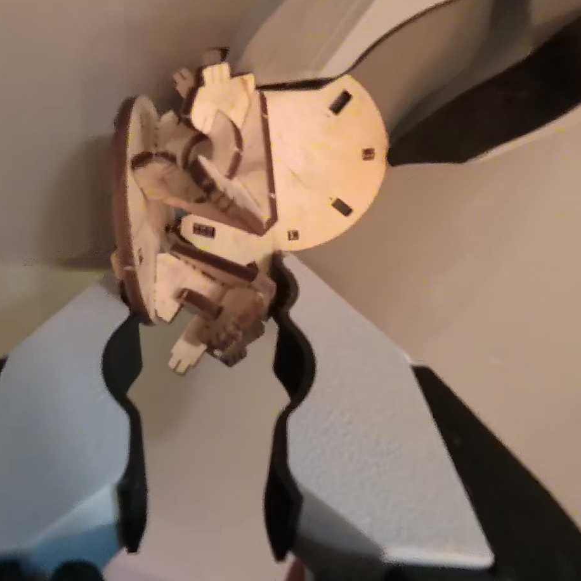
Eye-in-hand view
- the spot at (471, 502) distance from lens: 3 inches
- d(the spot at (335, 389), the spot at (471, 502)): 1 inch
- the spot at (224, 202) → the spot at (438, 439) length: 2 inches
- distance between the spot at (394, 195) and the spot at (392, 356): 3 inches
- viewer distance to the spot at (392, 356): 4 inches
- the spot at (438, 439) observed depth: 3 inches
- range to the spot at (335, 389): 4 inches
